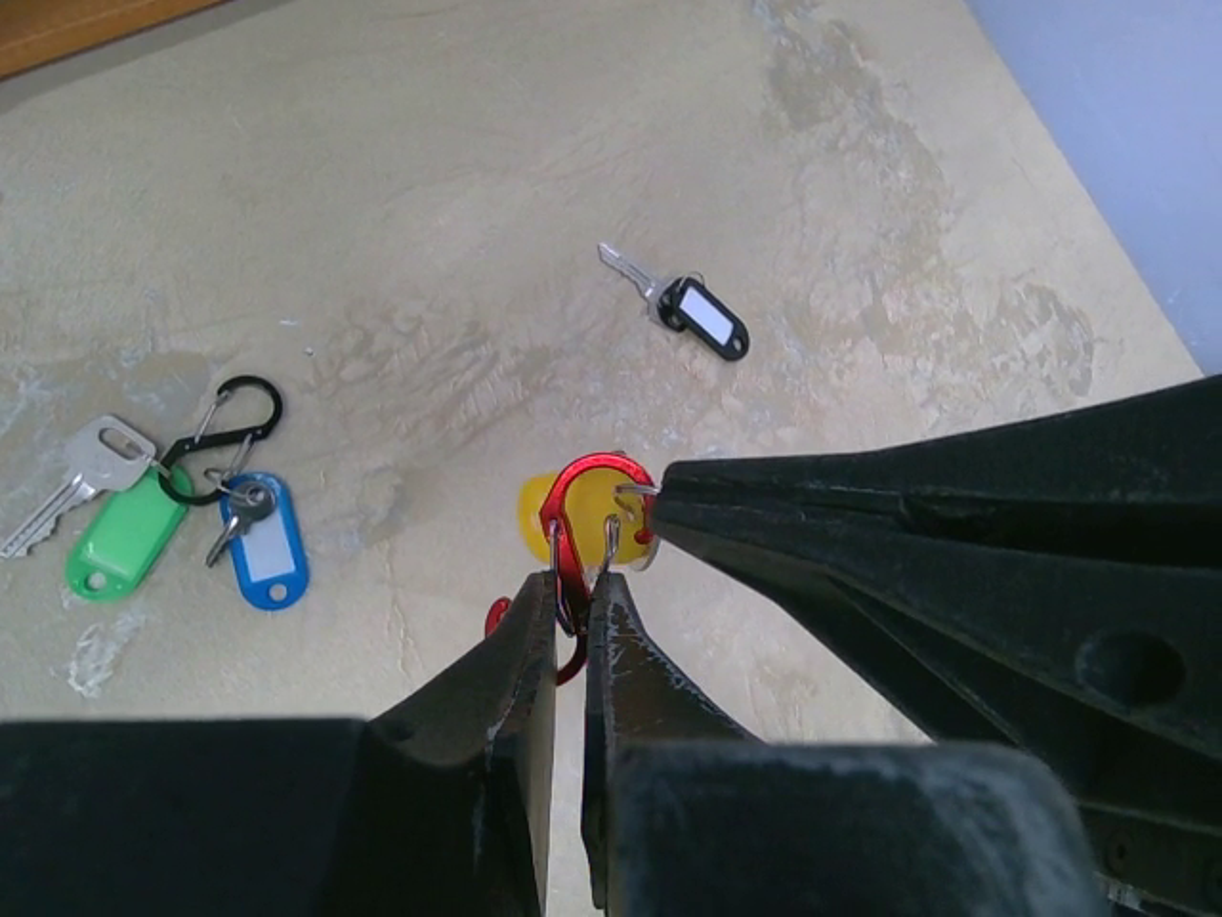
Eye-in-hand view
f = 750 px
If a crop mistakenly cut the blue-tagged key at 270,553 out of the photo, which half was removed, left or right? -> left
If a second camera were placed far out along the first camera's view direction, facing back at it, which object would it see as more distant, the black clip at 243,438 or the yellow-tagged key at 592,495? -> the yellow-tagged key
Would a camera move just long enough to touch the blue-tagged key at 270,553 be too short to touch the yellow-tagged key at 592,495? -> no
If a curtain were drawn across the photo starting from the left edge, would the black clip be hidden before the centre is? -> yes
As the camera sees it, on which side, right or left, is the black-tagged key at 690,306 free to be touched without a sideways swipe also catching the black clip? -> right
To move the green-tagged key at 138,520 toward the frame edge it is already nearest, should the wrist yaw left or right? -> right
